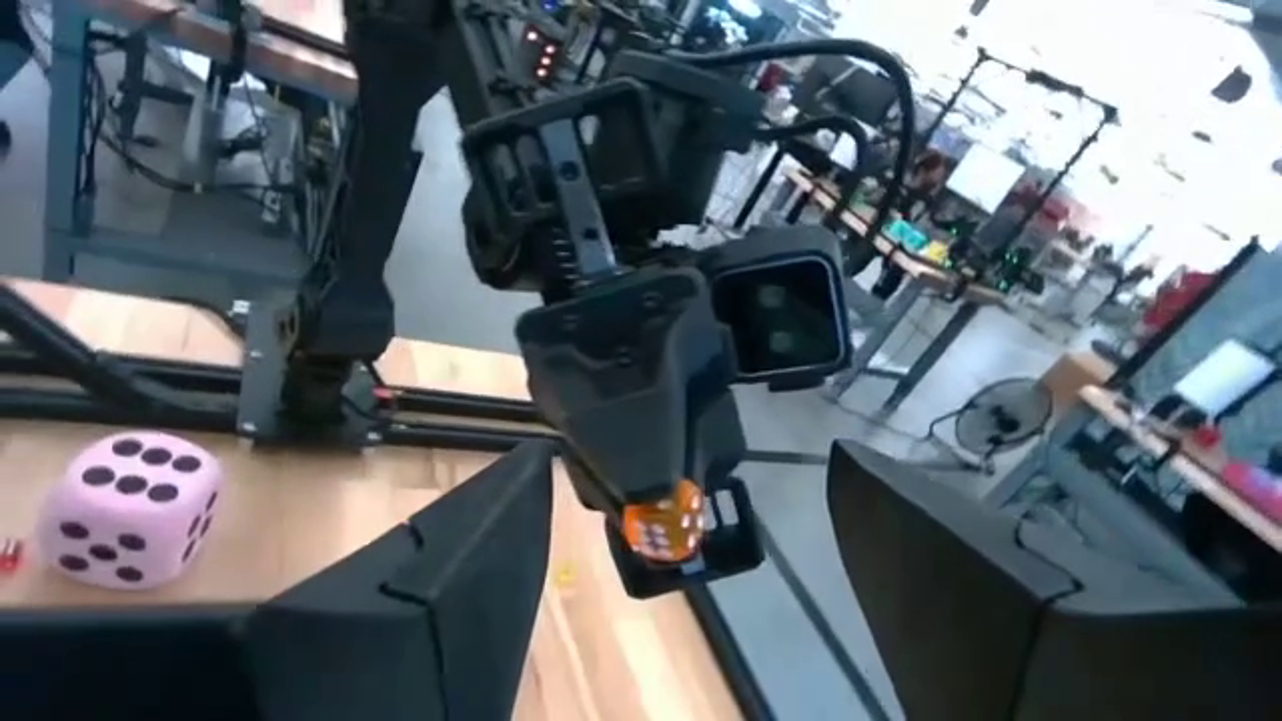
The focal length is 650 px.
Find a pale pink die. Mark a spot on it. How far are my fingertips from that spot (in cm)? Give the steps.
Where the fingertips would meet: pixel (702, 469), depth ~ 10.9 cm
Pale pink die: pixel (127, 517), depth ~ 41.2 cm
Ahead = object depth - fingertip depth = 41.2 - 10.9 = 30.3 cm
Right of the fingertips ~ -33.7 cm
Down from the fingertips ~ 8.4 cm
Distance = sqrt(ahead**2 + right**2 + down**2) = sqrt(30.3**2 + (-33.7)**2 + 8.4**2) = 46.1 cm
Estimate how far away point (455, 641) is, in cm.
6.4
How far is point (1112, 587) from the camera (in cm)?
6.1
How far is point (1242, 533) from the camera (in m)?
2.401
